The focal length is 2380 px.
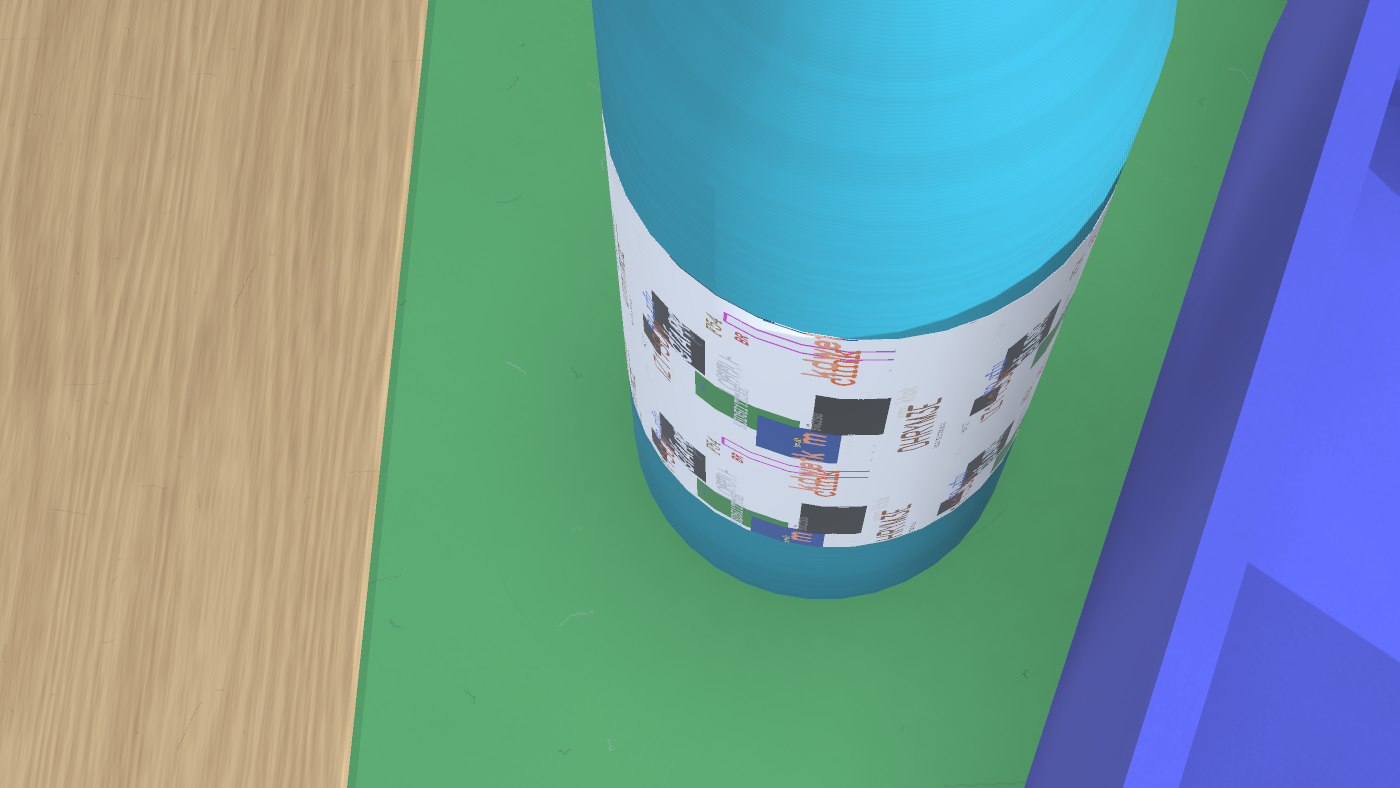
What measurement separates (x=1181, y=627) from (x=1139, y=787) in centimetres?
2.1

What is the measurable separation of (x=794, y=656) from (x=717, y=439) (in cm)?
8.8

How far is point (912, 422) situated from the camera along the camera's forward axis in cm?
36.8

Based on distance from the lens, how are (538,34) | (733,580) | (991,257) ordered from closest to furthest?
1. (991,257)
2. (733,580)
3. (538,34)

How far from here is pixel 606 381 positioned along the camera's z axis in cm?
48.7

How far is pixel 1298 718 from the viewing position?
46.1 centimetres

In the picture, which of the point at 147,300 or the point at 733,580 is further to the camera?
the point at 147,300

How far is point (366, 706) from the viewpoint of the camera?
0.466 metres

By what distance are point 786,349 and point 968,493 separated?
104mm

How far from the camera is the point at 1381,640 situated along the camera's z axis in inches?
18.34

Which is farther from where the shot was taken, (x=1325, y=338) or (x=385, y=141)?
(x=385, y=141)

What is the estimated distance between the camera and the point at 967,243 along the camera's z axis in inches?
11.82

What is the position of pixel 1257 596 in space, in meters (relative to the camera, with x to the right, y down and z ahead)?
(0.110, 0.040, 0.469)

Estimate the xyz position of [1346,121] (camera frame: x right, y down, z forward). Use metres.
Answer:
(0.086, -0.036, 0.318)

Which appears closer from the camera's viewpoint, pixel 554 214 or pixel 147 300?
pixel 554 214

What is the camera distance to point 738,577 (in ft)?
1.547

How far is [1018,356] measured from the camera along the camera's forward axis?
1.191 feet

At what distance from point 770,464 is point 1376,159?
178mm

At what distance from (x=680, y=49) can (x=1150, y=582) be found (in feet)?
0.371

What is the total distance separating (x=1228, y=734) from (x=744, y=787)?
0.094 meters

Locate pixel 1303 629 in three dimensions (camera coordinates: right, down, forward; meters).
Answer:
(0.118, 0.046, 0.467)

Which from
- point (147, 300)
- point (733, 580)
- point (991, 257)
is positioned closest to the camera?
point (991, 257)

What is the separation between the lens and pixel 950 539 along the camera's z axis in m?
0.463
